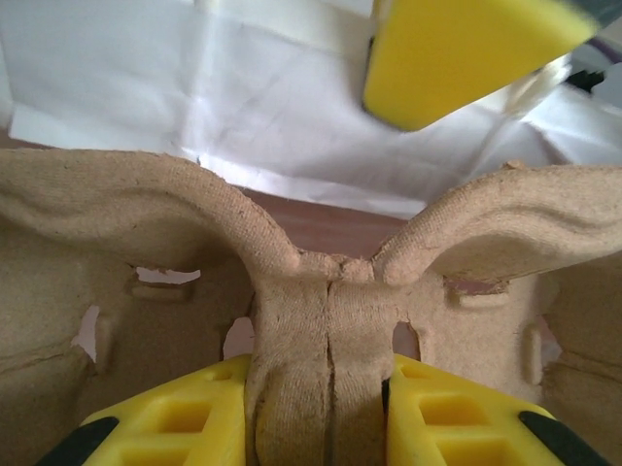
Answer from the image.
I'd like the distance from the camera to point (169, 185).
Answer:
7.3 cm.
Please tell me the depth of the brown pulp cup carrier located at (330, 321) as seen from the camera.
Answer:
7.5 cm.
